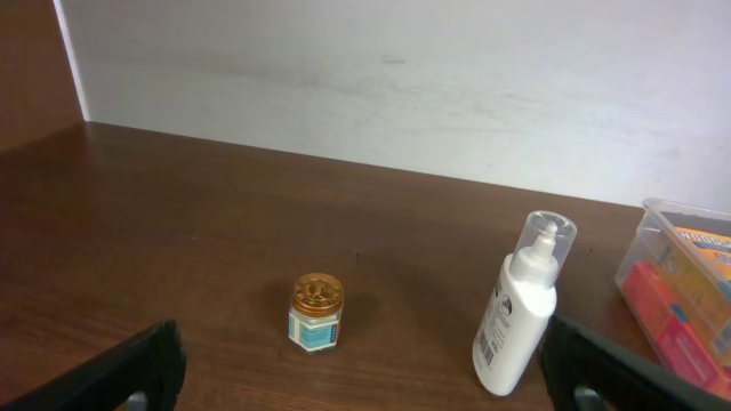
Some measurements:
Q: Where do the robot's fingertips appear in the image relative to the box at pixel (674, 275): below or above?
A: below
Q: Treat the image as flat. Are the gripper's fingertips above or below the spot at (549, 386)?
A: above
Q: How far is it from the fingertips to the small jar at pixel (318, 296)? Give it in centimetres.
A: approx. 18.8 centimetres
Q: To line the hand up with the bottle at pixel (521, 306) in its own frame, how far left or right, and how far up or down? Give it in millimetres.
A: 98 millimetres to the right and 86 millimetres down
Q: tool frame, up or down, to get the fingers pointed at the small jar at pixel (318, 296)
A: down
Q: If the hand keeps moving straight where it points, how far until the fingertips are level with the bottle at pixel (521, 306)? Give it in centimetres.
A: approx. 11.0 centimetres
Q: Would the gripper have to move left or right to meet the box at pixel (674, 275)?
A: right
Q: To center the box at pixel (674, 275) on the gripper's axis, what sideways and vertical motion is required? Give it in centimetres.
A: 28.0 centimetres to the right and 13.1 centimetres down
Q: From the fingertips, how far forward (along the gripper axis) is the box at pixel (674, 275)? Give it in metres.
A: approx. 0.201 metres
